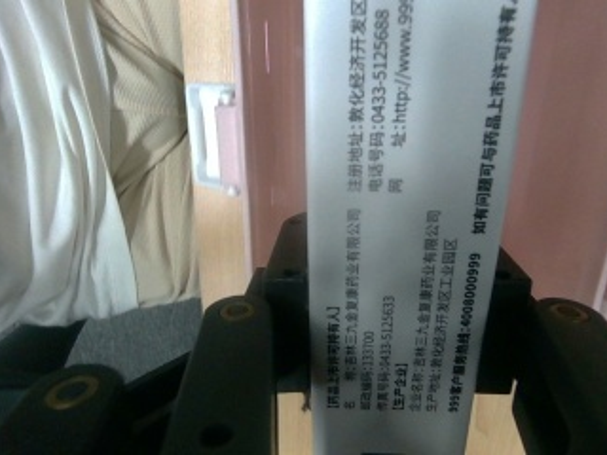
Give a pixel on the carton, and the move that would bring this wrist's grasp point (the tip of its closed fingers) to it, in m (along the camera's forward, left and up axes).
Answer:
(410,143), offset (-0.053, 0.003, 0.019)

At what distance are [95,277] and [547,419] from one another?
38.9 cm

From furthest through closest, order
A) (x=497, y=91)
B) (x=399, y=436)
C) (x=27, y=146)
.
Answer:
(x=27, y=146)
(x=399, y=436)
(x=497, y=91)

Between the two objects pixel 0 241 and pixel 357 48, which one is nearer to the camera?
pixel 357 48

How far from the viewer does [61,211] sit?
12.62 inches

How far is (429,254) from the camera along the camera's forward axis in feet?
0.212

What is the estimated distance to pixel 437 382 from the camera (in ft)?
0.240

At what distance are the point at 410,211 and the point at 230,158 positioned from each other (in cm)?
11.8

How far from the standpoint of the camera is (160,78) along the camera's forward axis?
0.327m

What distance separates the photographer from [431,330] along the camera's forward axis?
0.228ft

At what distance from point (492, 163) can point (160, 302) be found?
1.298 ft

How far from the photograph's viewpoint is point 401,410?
2.99 inches

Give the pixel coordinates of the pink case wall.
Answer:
(581, 143)

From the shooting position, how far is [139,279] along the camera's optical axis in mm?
380

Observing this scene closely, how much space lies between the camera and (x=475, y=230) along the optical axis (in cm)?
6.2

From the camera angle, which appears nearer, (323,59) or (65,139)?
(323,59)

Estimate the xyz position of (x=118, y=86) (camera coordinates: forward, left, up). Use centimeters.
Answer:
(31.3, 13.5, 10.4)

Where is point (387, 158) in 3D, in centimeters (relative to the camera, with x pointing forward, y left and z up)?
(6.0, -1.2, 1.0)
